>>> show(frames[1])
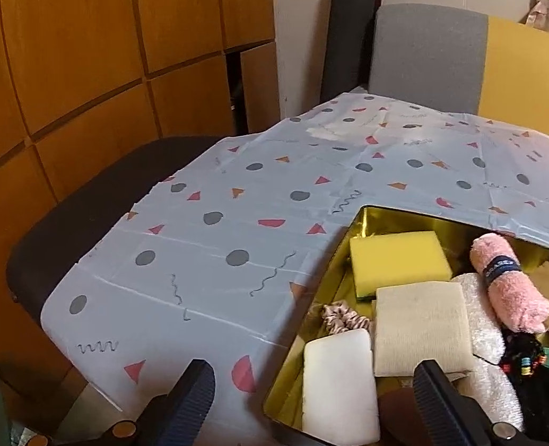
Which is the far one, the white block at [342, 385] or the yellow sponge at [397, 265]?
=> the yellow sponge
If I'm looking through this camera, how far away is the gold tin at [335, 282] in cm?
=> ~33.1 cm
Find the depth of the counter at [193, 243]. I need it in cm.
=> ~44.0 cm
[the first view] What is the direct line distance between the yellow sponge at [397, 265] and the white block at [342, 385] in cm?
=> ~14.4 cm
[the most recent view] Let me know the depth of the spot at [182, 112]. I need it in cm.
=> ~99.8 cm
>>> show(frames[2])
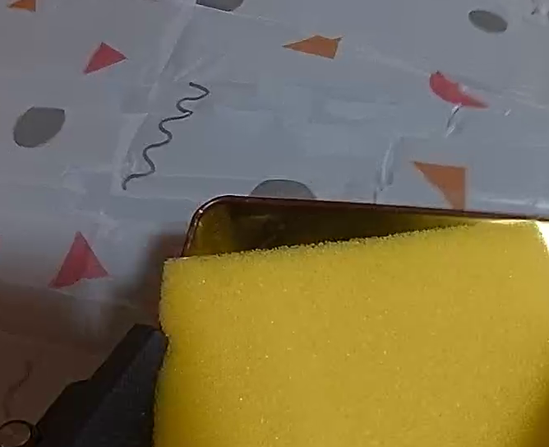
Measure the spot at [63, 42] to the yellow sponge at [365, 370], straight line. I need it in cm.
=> ~27.5 cm
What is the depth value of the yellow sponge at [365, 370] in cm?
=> ~10.5 cm
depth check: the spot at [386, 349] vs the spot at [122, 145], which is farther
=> the spot at [122, 145]
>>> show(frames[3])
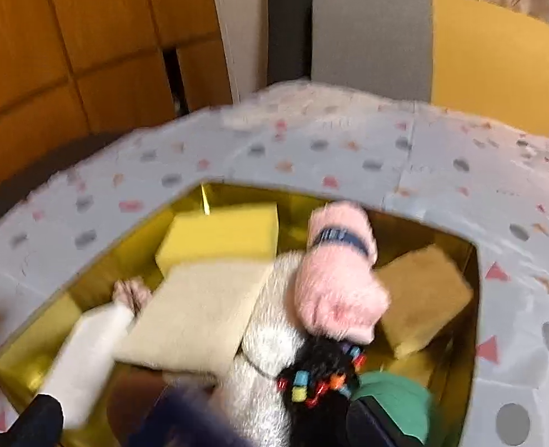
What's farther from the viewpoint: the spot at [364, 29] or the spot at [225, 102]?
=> the spot at [225, 102]
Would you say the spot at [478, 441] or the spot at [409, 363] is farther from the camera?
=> the spot at [409, 363]
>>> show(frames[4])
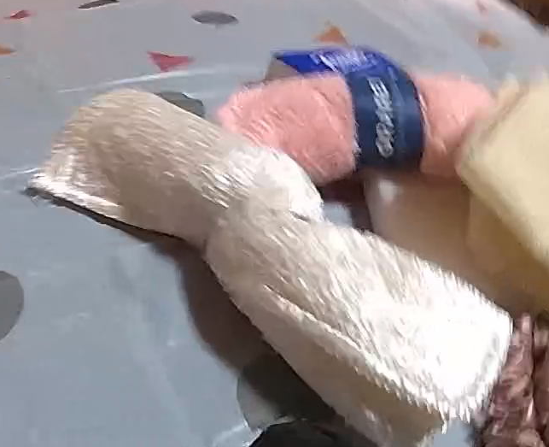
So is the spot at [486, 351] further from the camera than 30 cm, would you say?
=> nope
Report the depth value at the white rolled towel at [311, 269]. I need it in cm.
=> ~13.7 cm
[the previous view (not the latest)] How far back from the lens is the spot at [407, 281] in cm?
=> ~22.1 cm
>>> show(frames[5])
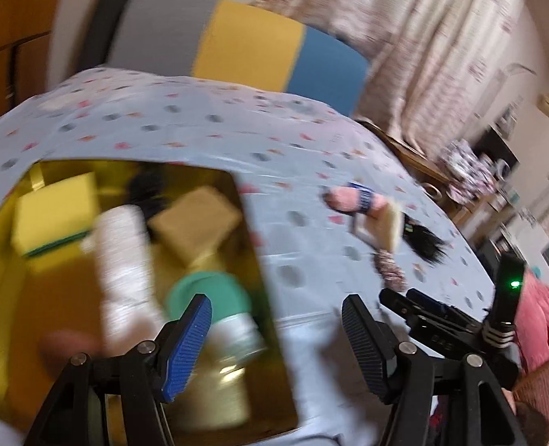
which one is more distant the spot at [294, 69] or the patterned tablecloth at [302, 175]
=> the spot at [294, 69]
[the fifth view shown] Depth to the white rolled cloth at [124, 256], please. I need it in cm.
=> ~17.4 cm
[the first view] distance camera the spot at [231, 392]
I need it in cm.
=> ~26.1 cm
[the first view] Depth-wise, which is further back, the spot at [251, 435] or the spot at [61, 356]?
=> the spot at [61, 356]
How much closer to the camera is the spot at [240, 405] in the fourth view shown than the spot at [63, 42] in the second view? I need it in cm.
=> 14.7 cm
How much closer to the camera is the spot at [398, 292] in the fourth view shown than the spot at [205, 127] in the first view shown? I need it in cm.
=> 98.9 cm
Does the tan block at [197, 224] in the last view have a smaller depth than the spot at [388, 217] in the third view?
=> yep
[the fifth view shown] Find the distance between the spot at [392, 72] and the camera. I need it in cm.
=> ~102.7 cm
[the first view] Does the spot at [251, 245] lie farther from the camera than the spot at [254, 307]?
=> yep
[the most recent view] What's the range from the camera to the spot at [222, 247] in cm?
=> ~27.3 cm
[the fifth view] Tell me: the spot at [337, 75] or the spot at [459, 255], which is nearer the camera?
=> the spot at [459, 255]
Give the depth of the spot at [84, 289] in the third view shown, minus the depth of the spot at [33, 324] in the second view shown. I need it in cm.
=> 5.1 cm
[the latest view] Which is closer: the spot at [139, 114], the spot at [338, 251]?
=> the spot at [338, 251]
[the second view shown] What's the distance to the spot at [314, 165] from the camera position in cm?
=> ~22.6 cm
